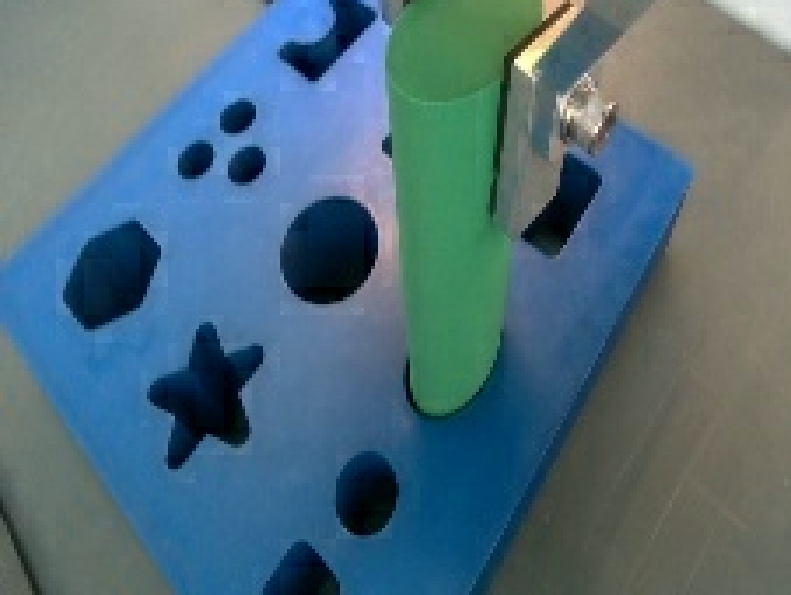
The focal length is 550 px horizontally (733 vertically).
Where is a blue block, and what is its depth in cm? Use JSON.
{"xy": [330, 540], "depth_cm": 19.0}
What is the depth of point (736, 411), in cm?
25.1
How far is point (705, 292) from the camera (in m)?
0.277
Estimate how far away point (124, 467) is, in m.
0.205
